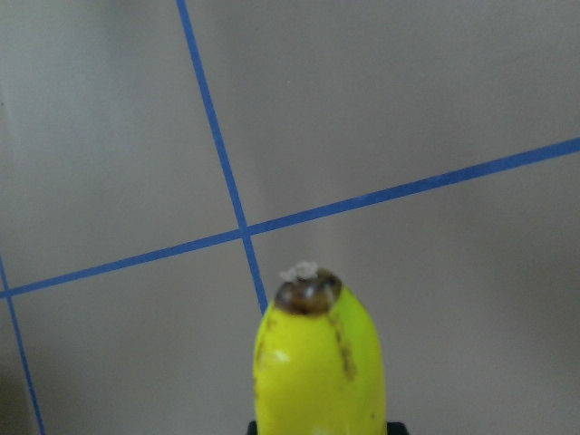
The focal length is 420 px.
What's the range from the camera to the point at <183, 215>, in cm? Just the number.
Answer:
45.4
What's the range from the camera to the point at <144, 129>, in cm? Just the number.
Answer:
46.6
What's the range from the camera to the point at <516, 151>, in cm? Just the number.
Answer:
32.3
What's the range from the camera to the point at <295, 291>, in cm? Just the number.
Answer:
10.5
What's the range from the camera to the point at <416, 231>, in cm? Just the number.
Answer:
35.8
